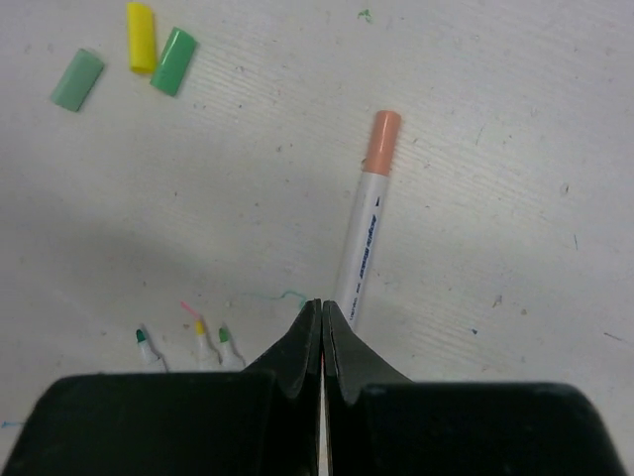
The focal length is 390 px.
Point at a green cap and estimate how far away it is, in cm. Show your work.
Position in the image: (179, 49)
Edges: (162, 91), (185, 33)
Span in pixels = sqrt((185 - 162)**2 + (91 - 33)**2) = 62 px
Real span ~ 3.0 cm
Distance from the camera = focal length * real span / span in pixels = 390 * 3.0 / 62 = 18.9 cm
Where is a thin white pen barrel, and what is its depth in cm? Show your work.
Position in the image: (370, 193)
Edges: (345, 246), (373, 253)
Span in pixels = sqrt((373 - 345)**2 + (253 - 246)**2) = 29 px
Real span ~ 1.5 cm
Distance from the camera = focal length * real span / span in pixels = 390 * 1.5 / 29 = 20.2 cm
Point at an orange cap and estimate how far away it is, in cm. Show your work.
Position in the image: (383, 136)
Edges: (375, 172), (389, 111)
Span in pixels = sqrt((389 - 375)**2 + (172 - 111)**2) = 63 px
Real span ~ 3.0 cm
Distance from the camera = focal length * real span / span in pixels = 390 * 3.0 / 63 = 18.6 cm
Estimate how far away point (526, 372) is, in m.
0.209
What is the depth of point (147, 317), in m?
0.220
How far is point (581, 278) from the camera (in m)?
0.199
